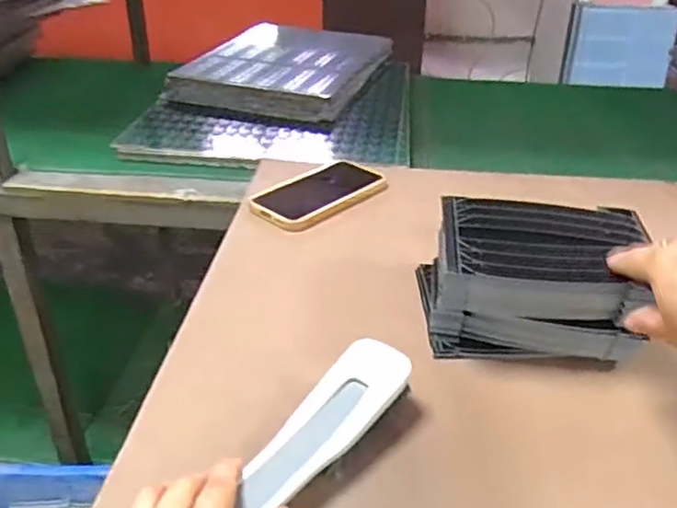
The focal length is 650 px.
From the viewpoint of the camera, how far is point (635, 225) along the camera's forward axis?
1.777 ft

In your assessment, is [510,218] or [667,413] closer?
[667,413]

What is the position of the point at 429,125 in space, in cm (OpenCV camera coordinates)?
(15.1, -21.4, 108.9)

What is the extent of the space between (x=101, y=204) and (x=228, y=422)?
0.50 m

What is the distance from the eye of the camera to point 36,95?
4.055ft

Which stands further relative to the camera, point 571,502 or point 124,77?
point 124,77

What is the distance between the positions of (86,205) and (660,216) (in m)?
0.71

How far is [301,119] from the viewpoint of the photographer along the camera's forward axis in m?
1.04

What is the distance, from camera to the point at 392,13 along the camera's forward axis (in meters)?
2.05

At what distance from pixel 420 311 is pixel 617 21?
2.30m

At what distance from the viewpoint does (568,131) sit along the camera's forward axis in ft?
3.67

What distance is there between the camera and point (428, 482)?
1.391 ft

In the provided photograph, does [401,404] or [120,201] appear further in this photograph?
[120,201]

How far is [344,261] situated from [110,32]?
1.13 meters

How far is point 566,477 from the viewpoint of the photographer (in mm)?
437

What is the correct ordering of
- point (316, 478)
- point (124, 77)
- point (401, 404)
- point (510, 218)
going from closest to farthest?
point (316, 478)
point (401, 404)
point (510, 218)
point (124, 77)

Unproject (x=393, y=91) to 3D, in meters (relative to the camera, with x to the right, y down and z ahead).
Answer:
(0.101, -0.298, 1.198)

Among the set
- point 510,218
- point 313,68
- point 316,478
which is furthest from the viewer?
point 313,68

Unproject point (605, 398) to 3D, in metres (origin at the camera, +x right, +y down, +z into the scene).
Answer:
(0.205, 0.110, 0.500)

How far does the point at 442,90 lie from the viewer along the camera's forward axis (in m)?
1.26

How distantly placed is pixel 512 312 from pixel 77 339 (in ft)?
5.25

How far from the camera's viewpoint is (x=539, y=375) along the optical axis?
0.52 m

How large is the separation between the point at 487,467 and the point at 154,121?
77.1cm
